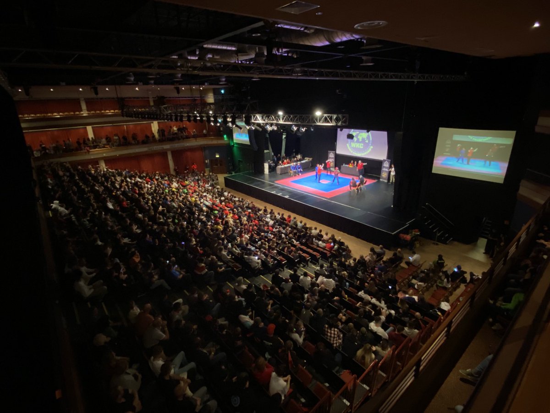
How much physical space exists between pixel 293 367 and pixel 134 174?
15.6 meters

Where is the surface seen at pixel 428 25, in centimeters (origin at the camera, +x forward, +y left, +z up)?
(318, -170, 200)

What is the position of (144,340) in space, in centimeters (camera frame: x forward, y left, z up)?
(505, 229, -235)

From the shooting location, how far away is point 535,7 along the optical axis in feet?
8.71

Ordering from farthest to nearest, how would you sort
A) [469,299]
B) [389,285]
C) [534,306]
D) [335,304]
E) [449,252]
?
[449,252] → [389,285] → [335,304] → [469,299] → [534,306]

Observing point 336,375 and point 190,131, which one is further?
point 190,131

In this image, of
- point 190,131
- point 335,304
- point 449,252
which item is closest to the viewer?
point 335,304

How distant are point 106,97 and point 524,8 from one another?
23.6 metres

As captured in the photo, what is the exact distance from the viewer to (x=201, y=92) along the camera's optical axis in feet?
80.3

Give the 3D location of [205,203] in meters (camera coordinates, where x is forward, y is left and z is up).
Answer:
(14.15, 3.42, 0.17)

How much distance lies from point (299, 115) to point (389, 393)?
1411cm

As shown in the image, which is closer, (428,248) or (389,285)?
(389,285)

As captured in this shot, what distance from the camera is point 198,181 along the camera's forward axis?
20125 millimetres

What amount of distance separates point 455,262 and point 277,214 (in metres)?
8.83

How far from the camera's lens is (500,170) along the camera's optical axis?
11.0 m

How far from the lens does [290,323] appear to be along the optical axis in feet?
20.3

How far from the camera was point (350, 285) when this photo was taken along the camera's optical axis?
27.7 ft

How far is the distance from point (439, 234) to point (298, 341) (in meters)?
9.90

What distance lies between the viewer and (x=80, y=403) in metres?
3.37

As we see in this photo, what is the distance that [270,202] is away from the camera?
59.5 feet

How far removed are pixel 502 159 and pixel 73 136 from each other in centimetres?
2492

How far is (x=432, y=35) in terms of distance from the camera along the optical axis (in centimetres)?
373

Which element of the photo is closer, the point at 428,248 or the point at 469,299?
the point at 469,299
